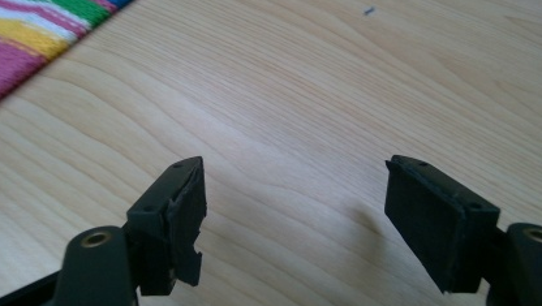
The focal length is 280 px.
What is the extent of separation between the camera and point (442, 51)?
0.505 feet

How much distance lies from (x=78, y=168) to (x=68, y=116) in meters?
0.031

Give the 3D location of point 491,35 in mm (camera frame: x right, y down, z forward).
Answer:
(125, -66, 158)

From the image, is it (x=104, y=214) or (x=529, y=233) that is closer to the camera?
(x=529, y=233)

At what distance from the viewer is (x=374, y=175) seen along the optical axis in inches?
4.77

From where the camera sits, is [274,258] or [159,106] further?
[159,106]

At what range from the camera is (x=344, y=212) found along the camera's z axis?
0.114 meters

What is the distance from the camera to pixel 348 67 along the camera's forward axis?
0.150m

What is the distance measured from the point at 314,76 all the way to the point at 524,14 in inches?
5.27

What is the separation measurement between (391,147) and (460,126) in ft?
0.119

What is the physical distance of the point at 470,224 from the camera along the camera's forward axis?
6.2cm

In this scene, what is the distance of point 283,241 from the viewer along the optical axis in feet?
0.358

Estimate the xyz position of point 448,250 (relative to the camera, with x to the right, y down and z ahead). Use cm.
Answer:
(4.2, 2.3, 6.6)

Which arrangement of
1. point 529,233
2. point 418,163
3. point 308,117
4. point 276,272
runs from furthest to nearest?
point 308,117 > point 276,272 > point 418,163 > point 529,233

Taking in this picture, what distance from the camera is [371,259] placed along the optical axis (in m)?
0.106

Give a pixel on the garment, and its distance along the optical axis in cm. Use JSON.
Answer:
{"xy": [42, 29], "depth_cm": 15.7}

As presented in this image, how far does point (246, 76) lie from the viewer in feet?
0.485

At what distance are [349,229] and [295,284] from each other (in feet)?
0.097
